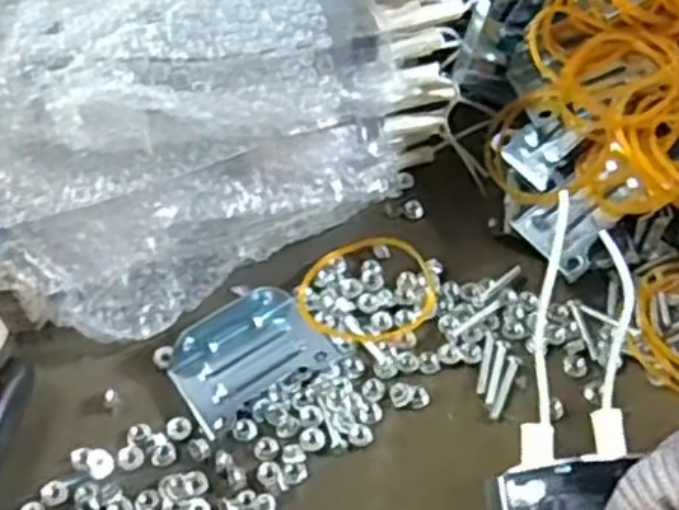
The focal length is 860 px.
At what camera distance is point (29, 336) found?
35.3cm

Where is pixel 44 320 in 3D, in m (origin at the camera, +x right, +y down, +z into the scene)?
(-0.118, 0.026, 0.350)

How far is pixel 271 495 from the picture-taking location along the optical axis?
1.019ft

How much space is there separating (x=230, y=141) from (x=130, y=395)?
10.8cm

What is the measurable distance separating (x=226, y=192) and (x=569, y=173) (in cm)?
14.3

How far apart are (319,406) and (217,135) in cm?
10.9

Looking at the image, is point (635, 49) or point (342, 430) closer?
point (342, 430)

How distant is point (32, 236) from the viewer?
0.329 m

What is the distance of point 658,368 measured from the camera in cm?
33.5

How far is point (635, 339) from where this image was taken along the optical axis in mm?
342

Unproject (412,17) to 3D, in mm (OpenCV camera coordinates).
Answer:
(28, -91, 327)

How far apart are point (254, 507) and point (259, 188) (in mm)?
120

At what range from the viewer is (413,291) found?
0.362 m

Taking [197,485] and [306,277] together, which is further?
[306,277]

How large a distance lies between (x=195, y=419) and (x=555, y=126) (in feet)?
0.638

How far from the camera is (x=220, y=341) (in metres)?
0.344

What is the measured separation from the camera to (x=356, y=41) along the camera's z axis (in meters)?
0.309

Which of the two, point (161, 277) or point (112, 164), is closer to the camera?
point (112, 164)

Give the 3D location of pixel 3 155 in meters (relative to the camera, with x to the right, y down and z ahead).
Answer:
(-0.119, -0.035, 0.306)

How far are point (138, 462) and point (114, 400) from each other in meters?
0.027

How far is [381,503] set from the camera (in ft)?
1.028
